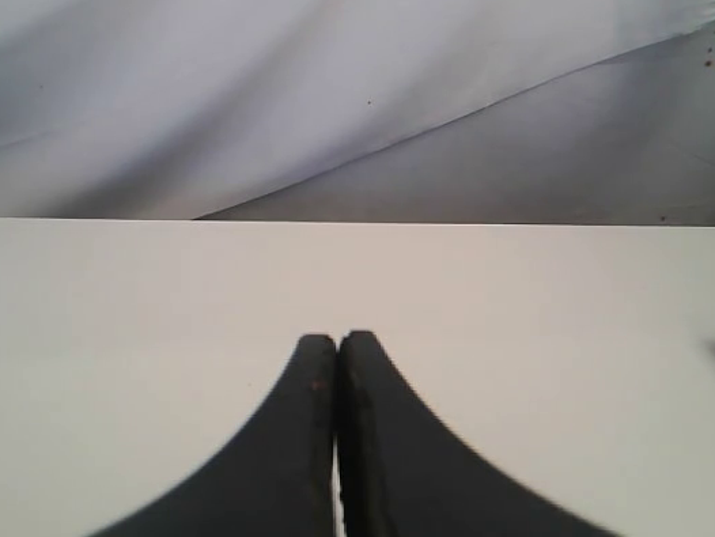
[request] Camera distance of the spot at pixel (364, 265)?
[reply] 0.631 metres
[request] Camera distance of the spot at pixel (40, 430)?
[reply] 0.410 metres
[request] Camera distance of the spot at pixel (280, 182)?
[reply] 0.950 metres
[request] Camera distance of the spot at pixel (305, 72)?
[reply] 0.879 metres
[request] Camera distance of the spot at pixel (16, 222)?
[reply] 0.662 metres
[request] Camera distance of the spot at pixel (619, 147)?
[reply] 1.039 metres
